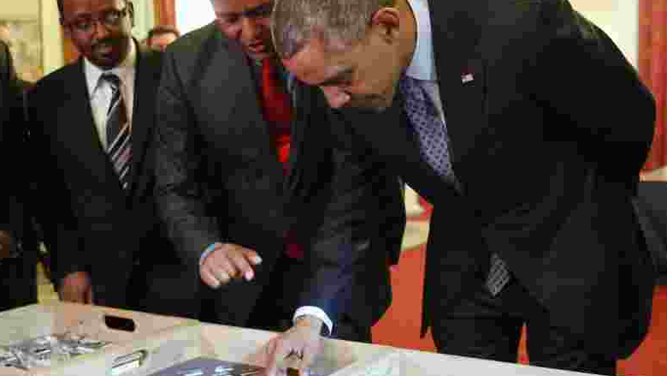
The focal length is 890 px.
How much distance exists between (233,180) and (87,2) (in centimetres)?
63

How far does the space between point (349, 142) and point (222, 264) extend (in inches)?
14.1

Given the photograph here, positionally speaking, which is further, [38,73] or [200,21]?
[200,21]

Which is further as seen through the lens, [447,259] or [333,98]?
[447,259]

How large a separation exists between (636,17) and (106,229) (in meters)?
10.0

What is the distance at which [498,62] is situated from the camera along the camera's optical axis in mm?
1495

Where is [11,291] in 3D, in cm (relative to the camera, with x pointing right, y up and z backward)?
(-79, -26, -216)

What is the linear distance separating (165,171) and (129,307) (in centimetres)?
42

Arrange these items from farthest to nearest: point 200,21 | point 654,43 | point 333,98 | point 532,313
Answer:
point 654,43
point 200,21
point 532,313
point 333,98

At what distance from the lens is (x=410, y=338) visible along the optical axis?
4.37m

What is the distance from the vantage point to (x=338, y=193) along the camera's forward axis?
1780 millimetres

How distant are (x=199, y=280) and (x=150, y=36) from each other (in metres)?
3.17

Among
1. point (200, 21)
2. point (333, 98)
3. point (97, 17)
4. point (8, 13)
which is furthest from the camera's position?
point (200, 21)

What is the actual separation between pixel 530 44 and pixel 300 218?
0.64m

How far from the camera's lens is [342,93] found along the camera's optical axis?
139 cm

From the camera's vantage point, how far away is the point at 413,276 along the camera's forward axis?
6.08 metres

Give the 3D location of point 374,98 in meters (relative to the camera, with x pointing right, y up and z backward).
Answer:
(0.06, 0.14, -1.42)

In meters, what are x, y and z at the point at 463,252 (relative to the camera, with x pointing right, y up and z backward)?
(0.25, -0.12, -1.74)

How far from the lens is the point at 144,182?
84.1 inches

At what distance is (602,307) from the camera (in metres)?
1.62

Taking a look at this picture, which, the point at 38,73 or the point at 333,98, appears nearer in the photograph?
the point at 333,98

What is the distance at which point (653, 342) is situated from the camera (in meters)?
4.33

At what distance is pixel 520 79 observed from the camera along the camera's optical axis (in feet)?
4.92
